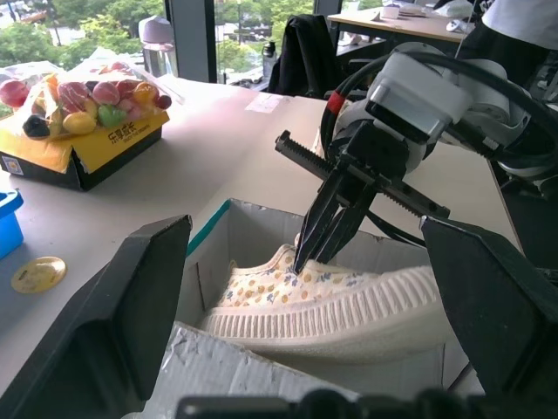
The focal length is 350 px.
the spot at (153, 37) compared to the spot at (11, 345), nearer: the spot at (11, 345)
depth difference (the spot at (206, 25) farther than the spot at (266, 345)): 36 inches
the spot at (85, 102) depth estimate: 16 inches
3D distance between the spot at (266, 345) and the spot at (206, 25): 45 inches
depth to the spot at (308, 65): 38 inches
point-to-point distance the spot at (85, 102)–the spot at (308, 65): 27 inches
